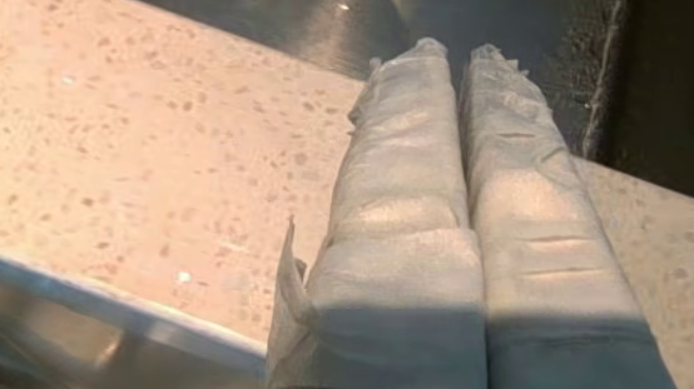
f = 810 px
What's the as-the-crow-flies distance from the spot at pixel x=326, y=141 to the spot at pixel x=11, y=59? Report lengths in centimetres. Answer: 10.5 cm.
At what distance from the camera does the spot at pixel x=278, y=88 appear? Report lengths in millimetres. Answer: 269 mm.
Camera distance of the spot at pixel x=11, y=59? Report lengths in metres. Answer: 0.262 m.
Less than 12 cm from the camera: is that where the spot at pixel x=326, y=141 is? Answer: No.
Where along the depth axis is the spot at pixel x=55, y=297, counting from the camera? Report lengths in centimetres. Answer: 24.2 cm.
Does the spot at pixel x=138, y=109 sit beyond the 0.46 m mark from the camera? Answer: No.
